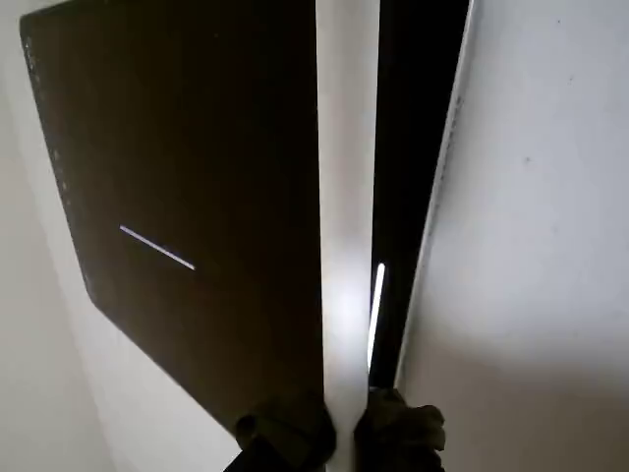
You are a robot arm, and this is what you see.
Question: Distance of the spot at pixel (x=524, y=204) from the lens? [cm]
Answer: 8.6 cm

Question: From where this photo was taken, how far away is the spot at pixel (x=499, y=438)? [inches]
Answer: 4.6 in

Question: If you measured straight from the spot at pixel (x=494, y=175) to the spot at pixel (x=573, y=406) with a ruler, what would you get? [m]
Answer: 0.070 m

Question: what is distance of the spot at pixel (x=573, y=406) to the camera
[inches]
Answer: 3.8 in

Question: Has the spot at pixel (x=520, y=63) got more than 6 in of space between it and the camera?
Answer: Nope

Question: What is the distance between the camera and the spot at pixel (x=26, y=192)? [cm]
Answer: 36.8 cm

